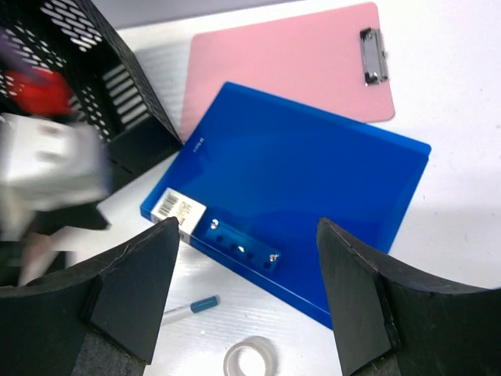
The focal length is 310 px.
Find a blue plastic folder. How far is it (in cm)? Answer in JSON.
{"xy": [268, 164], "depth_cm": 41.7}
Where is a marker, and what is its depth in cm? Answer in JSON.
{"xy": [178, 313], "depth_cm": 37.8}
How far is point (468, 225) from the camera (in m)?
0.33
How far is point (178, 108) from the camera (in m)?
0.50
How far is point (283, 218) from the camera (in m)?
0.38
